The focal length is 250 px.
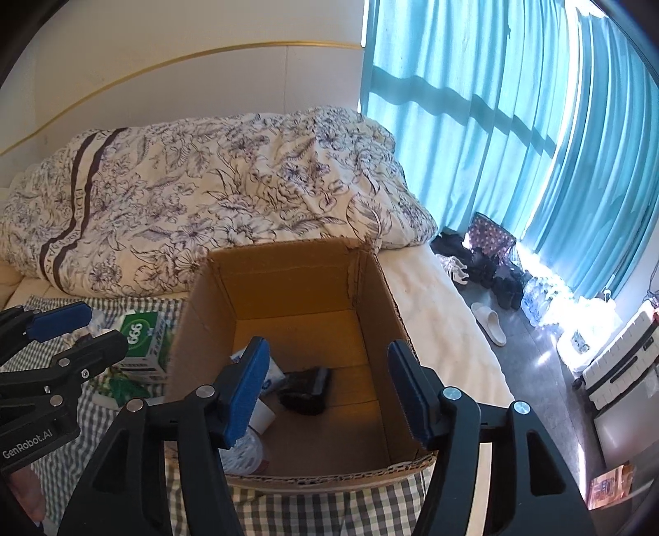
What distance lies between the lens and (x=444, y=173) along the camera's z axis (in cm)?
128.5

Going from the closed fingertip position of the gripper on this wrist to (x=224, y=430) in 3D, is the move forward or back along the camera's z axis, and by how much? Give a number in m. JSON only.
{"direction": "back", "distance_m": 0.067}

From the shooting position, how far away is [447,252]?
1.536 metres

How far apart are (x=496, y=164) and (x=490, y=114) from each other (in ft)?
1.196

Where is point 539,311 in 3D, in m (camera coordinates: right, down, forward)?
(1.253, 0.202, 1.125)

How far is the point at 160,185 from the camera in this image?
0.559 meters

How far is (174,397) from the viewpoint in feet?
0.598

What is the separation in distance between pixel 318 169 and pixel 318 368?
1.286 feet

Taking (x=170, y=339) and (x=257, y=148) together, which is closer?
(x=170, y=339)

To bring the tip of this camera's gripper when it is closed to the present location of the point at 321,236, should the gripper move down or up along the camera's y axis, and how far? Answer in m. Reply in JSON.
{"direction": "up", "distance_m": 0.109}

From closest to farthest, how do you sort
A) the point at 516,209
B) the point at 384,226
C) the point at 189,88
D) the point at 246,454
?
1. the point at 246,454
2. the point at 384,226
3. the point at 189,88
4. the point at 516,209

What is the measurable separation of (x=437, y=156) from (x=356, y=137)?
832 millimetres

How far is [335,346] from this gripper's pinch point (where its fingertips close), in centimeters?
26.0

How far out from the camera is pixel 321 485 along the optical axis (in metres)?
0.133

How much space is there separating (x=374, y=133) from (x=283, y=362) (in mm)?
691

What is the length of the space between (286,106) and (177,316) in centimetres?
97.5

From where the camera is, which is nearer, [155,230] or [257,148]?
[155,230]

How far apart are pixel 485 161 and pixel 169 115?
69.23 inches

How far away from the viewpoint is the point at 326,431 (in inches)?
11.32

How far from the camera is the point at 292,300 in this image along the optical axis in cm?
39.0

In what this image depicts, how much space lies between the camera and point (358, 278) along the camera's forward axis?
369mm

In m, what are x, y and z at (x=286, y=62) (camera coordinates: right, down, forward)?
(-0.180, -0.913, 0.785)

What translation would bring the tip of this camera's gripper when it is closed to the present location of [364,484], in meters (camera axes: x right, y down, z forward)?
(0.026, 0.122, 0.017)

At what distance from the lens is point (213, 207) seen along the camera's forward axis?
1.669 feet

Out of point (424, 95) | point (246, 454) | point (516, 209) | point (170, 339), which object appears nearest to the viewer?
point (246, 454)

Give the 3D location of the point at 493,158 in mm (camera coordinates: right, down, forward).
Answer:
(1036, -752, 1234)

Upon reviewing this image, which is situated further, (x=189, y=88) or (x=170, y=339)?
(x=189, y=88)
